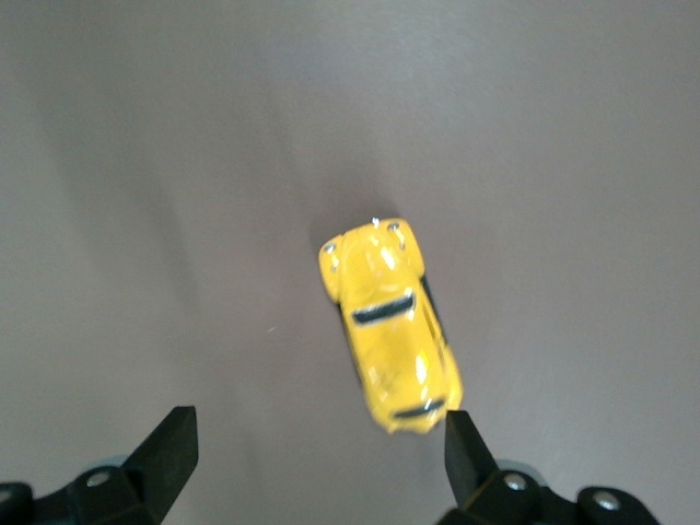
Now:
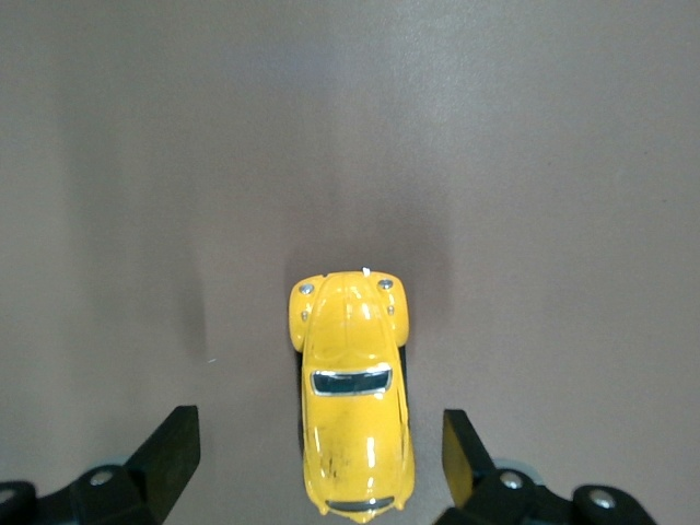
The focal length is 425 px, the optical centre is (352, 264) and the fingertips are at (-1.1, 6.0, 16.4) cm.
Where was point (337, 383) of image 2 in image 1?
[372, 315]
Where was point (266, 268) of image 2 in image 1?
[293, 241]
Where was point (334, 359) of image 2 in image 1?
[366, 296]
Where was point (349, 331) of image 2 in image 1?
[373, 272]
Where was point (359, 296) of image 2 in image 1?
[376, 243]
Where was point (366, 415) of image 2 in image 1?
[402, 333]
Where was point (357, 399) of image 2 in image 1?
[391, 322]
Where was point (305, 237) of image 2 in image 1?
[319, 208]
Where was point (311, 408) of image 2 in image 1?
[356, 342]
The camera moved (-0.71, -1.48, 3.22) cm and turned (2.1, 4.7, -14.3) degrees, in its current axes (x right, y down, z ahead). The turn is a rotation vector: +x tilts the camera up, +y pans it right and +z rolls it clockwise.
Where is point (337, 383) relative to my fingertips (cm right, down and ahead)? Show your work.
In image 1: (372, 315)
Lens distortion: small
Without the rotation = (372, 315) rotated by (-2.1, -4.7, 14.3) degrees = (322, 330)
Parallax in y = 330 - 383 = -53 px
Pixels from centre = 330 - 264 = 66 px
Depth = (focal length * move down - pixels from centre * move ahead) / parallax = (425 * (-1.48) - 66 * 3.22) / (-53) = (-629 - 212.52) / (-53) = -841.52 / (-53) = 15.9 cm
Right of the camera = (x - centre x) * depth / focal length = (337 - 352) * 15.9 / 425 = -0.6 cm
Down from the camera = (y - centre y) * depth / focal length = (383 - 264) * 15.9 / 425 = 4.5 cm
From the fingertips = (right, down, depth) - fingertips = (-0.6, 4.5, 15.9) - (-1.1, 6.0, 16.4) = (0.5, -1.5, -0.5) cm
Between the fingers? maybe
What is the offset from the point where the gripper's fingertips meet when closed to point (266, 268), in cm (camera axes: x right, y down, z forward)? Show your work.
In image 1: (293, 241)
Lens distortion: small
Without the rotation = (293, 241) rotated by (-2.1, -4.7, 14.3) degrees = (263, 238)
Parallax in y = 238 - 268 = -30 px
Pixels from centre = 238 - 264 = -26 px
Depth = (focal length * move down - pixels from centre * move ahead) / parallax = (425 * (-1.48) - (-26) * 3.22) / (-30) = (-629 - (-83.72)) / (-30) = -545.28 / (-30) = 18.2 cm
Right of the camera = (x - centre x) * depth / focal length = (266 - 352) * 18.2 / 425 = -3.7 cm
Down from the camera = (y - centre y) * depth / focal length = (268 - 264) * 18.2 / 425 = 0.2 cm
From the fingertips = (right, down, depth) - fingertips = (-3.7, 0.2, 18.2) - (-1.1, 6.0, 16.4) = (-2.6, -5.8, 1.8) cm
Between the fingers? no
